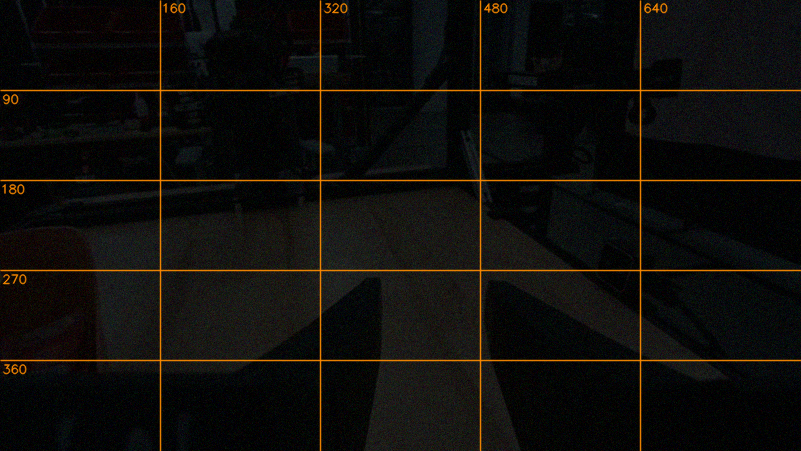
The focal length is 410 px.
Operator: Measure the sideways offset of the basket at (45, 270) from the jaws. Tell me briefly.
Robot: 31.0 centimeters left or so.
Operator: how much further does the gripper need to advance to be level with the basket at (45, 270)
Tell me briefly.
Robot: 20.6 centimeters more.
